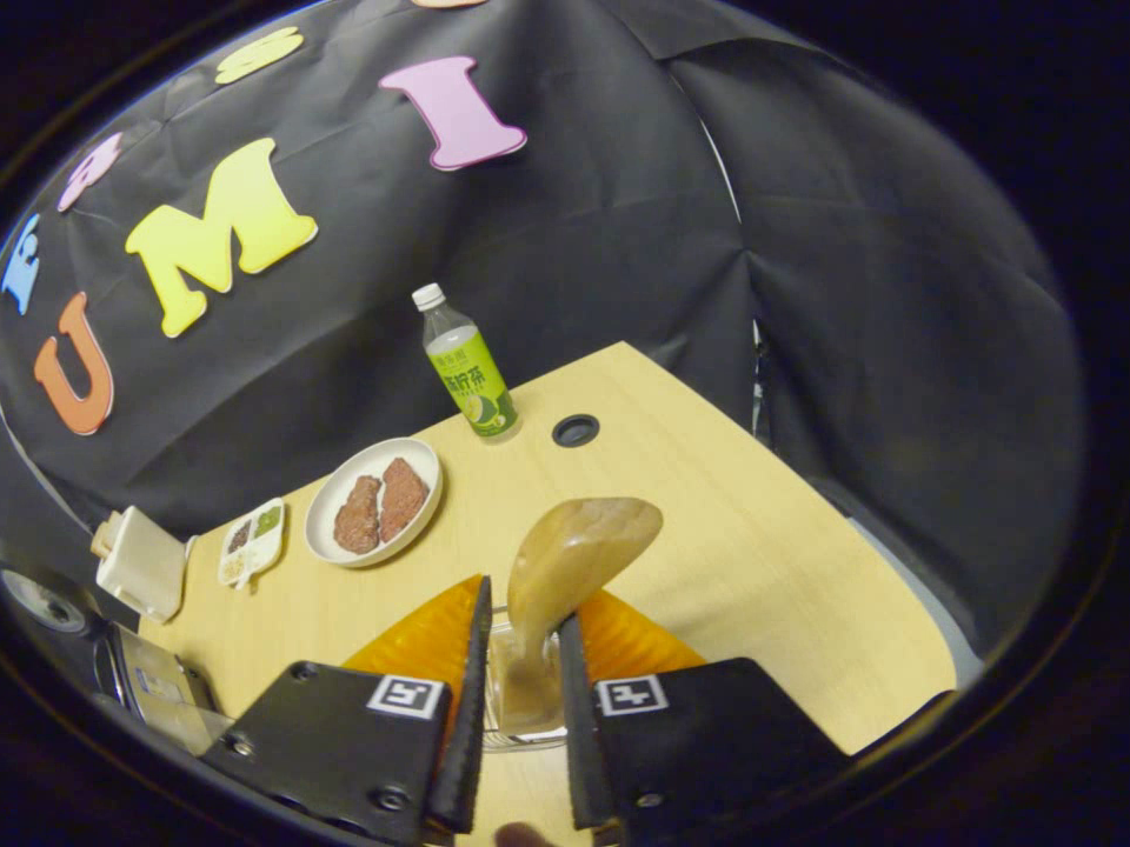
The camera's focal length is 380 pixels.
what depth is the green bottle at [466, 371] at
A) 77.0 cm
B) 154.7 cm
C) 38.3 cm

C) 38.3 cm

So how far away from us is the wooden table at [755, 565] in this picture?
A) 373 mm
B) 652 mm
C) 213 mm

C) 213 mm

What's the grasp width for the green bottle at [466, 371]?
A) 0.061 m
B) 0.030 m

A) 0.061 m

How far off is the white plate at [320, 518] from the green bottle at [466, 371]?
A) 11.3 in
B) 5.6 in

A) 11.3 in

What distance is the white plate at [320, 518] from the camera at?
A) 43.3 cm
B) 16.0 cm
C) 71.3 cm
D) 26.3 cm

A) 43.3 cm

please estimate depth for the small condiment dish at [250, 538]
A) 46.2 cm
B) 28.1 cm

A) 46.2 cm

